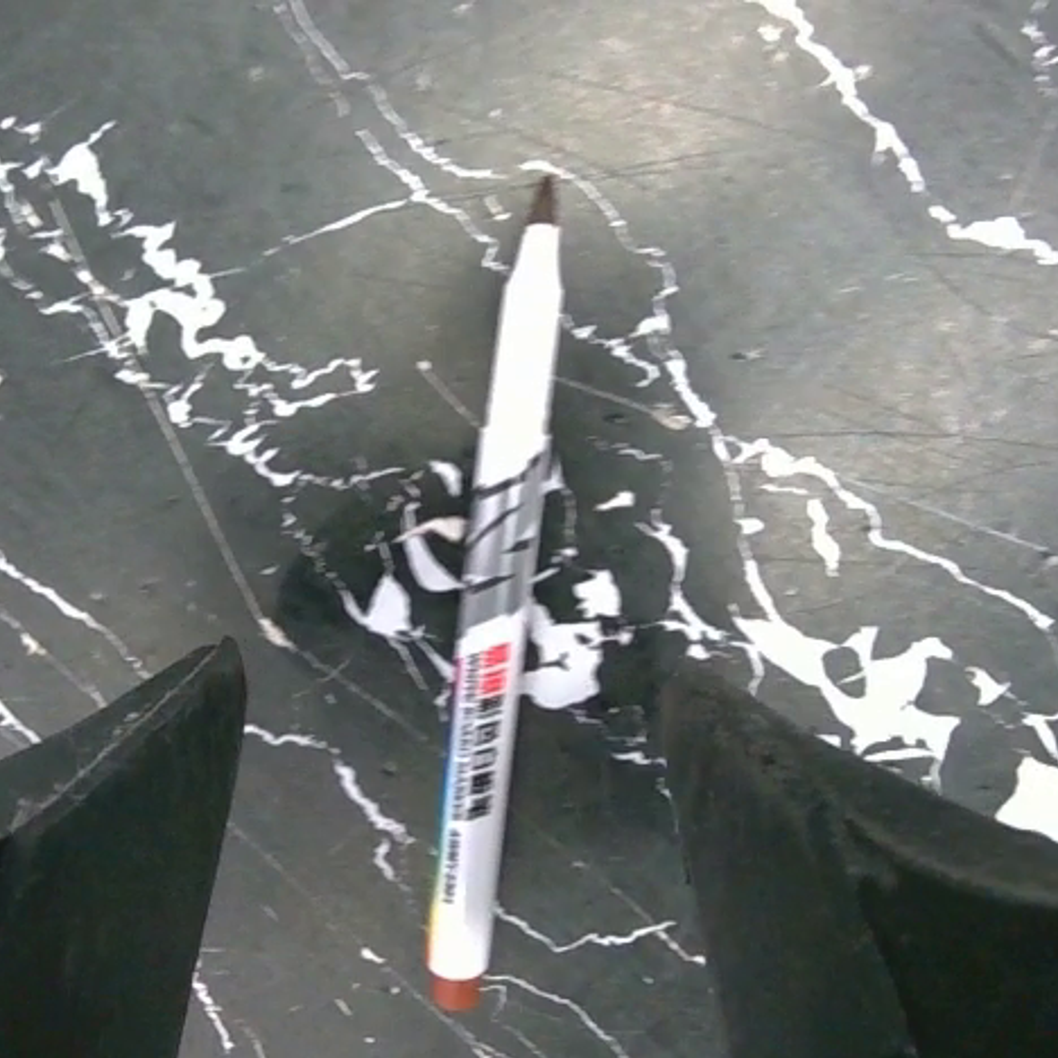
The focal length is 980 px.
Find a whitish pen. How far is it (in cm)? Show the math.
Location: (493, 611)
Opposite edges: (447, 1008), (546, 180)
Size in the image = √((546 - 447)² + (1008 - 180)²) = 834 px
True size ≈ 13.9 cm
Distance = focal length × true size / size in the image = 980 × 13.9 / 834 = 16.3 cm
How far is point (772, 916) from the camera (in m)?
0.094
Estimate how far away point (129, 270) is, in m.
0.148
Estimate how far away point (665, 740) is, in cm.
14.7
